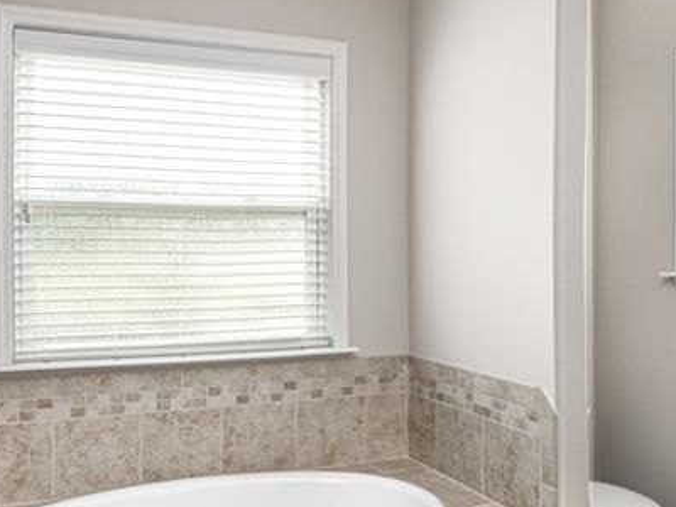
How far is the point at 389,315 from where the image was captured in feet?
10.3

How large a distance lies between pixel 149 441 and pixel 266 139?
1.19m

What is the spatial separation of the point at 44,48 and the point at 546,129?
1.66 m

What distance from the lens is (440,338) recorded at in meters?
2.96

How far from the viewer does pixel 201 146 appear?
2.83m

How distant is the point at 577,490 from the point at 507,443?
0.29 m

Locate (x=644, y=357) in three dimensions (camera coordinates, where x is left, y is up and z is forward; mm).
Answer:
(-1286, -439, 3340)

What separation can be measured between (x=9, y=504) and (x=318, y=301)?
1.31m

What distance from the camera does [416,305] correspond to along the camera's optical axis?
312cm

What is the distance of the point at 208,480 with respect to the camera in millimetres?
2679

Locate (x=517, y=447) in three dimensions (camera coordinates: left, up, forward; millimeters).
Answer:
(-569, -617, 2504)

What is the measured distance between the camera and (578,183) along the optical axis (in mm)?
2362

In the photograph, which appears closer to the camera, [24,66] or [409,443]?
[24,66]

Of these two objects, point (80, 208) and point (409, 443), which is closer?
point (80, 208)

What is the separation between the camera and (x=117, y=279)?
2.70m

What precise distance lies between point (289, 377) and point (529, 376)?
0.94 meters

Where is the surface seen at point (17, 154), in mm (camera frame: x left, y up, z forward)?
(1077, 332, 2555)

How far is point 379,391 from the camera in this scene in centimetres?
311

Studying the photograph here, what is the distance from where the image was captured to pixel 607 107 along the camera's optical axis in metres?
3.54

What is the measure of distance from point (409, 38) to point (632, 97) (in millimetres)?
1017
